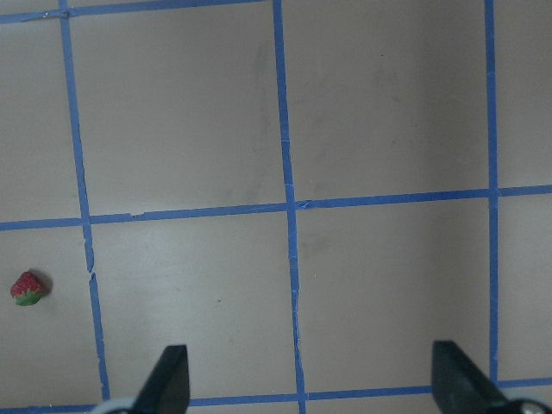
Operator: What's the lateral misalignment of the strawberry at [28, 291] relative to the jaws? Round it.
Robot: Roughly 30 centimeters to the left for the strawberry at [28, 291].
Operator: If the hand keeps moving straight where it points, how far until the fingertips are level with the strawberry at [28, 291]? Round it.
Robot: Estimated 29 centimeters.
